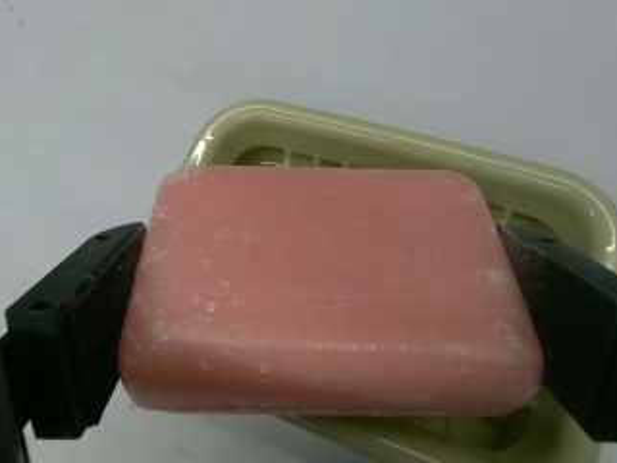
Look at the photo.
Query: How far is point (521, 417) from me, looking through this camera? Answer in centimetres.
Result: roughly 11.0 cm
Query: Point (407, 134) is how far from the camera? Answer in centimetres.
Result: roughly 12.5 cm
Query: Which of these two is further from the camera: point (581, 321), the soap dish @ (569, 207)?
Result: the soap dish @ (569, 207)
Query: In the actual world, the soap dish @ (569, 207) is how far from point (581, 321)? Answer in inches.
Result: roughly 2.1 in
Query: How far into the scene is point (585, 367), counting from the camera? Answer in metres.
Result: roughly 0.071 m
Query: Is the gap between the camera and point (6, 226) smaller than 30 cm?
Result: yes
